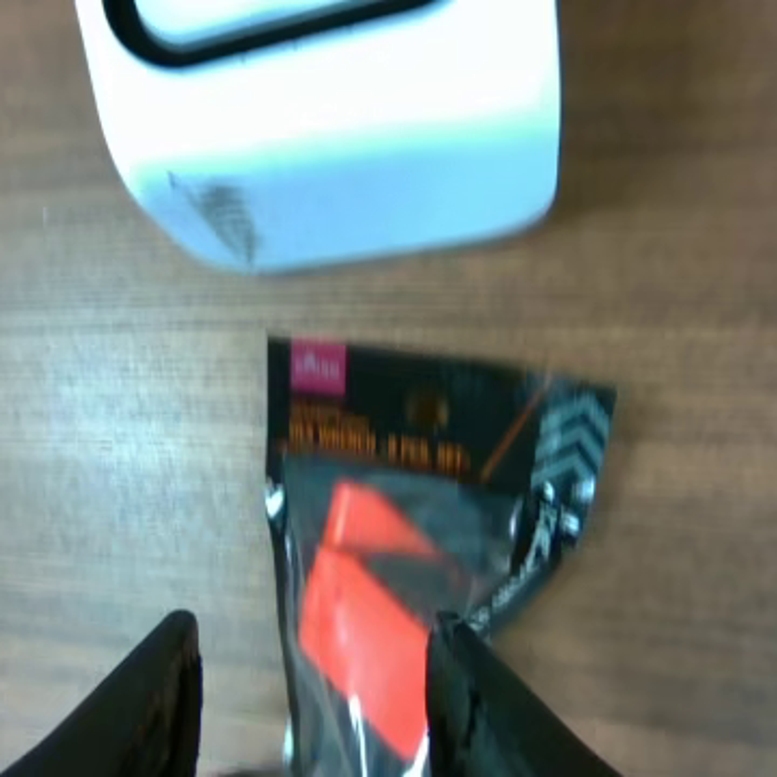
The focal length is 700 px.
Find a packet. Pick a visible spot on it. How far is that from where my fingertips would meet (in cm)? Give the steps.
Where the fingertips would meet: at (311, 643), depth ≈ 9.5 cm
Packet: at (437, 452), depth ≈ 16.6 cm
Ahead = object depth - fingertip depth = 16.6 - 9.5 = 7.1 cm
Right of the fingertips ≈ 3.0 cm
Down from the fingertips ≈ -1.9 cm
Distance = √(ahead² + right² + down²) = √(7.1² + 3.0² + (-1.9)²) = 7.9 cm
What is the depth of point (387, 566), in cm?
16.3
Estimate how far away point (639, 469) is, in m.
0.164
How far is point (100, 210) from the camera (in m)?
0.214
